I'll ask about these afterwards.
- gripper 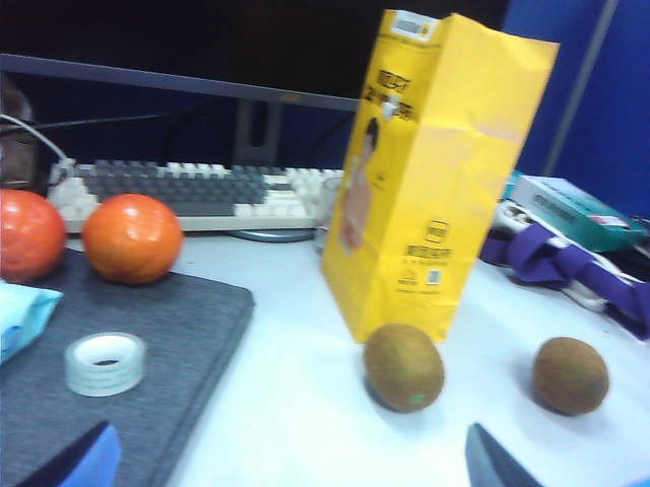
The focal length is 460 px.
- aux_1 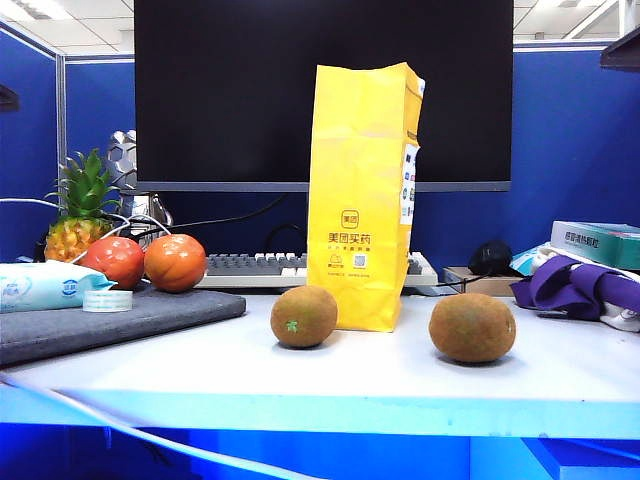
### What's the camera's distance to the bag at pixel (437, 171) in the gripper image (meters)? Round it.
Around 0.37 meters.

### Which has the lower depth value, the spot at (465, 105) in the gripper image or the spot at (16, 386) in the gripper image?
The spot at (16, 386) in the gripper image.

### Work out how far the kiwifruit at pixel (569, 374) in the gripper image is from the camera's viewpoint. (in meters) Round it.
Around 0.37 meters.

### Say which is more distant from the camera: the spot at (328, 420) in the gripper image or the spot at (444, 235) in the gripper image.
The spot at (444, 235) in the gripper image.

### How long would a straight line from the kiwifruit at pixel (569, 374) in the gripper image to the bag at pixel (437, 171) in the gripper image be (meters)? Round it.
Around 0.19 meters.

